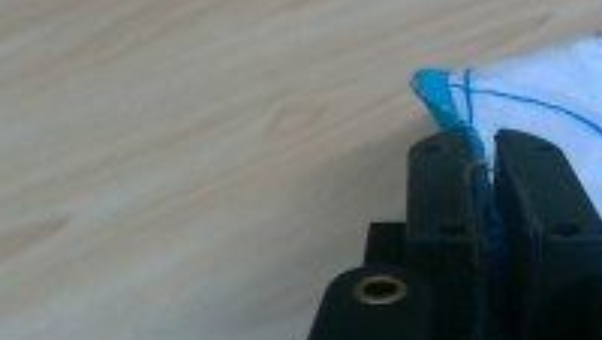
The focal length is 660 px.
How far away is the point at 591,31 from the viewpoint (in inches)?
8.81

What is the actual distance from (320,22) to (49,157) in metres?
0.101

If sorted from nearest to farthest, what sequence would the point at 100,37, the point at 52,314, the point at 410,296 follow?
the point at 410,296 < the point at 52,314 < the point at 100,37

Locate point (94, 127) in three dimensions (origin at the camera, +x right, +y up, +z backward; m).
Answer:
(-0.065, 0.014, -0.226)

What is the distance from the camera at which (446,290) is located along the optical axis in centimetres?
8.1

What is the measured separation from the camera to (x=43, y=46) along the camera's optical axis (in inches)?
9.84

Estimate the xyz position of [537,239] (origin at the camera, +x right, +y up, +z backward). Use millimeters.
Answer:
(29, -9, -78)

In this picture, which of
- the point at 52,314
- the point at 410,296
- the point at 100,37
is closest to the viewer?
the point at 410,296

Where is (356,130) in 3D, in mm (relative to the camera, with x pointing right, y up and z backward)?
(19, 13, -212)

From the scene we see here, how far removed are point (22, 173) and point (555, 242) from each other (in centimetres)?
18.4

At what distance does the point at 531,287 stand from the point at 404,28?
17.1 cm

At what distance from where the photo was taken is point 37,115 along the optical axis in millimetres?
232

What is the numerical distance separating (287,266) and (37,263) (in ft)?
0.232

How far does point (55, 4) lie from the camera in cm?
26.2

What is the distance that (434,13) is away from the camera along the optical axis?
238 mm

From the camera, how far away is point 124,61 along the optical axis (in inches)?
9.49

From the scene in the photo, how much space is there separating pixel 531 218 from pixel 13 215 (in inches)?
6.77

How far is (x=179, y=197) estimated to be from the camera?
0.207 m

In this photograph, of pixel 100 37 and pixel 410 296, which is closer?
pixel 410 296

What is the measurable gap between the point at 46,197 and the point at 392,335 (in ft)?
0.557

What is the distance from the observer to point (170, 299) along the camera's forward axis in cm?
18.8
